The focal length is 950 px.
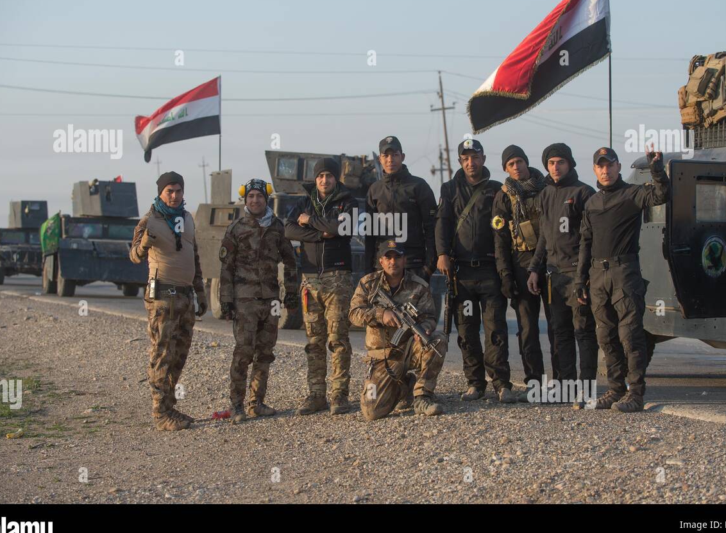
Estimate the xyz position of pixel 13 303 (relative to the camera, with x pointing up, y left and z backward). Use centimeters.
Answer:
(-86, 819, -2233)

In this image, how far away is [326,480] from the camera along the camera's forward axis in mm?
5921

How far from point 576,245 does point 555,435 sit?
176 centimetres

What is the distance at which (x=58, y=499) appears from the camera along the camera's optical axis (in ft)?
18.4

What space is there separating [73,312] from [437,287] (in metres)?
7.73

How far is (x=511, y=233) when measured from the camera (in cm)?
775

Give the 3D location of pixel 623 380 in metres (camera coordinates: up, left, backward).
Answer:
(-0.89, -2.04, -7.42)

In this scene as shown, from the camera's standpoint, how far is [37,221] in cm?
3210

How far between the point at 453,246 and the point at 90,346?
7191 mm

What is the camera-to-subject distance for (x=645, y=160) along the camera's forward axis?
31.1 feet

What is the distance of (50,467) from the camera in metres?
6.61

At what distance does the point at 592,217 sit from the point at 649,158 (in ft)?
2.33

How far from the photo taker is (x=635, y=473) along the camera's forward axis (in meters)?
5.51

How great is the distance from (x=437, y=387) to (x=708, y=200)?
289cm

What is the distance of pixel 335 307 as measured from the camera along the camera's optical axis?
24.7 feet

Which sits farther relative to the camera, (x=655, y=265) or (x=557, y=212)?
(x=655, y=265)

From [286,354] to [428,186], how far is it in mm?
3926

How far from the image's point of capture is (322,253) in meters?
7.58

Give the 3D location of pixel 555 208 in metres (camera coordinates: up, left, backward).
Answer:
(0.46, -1.53, -7.54)
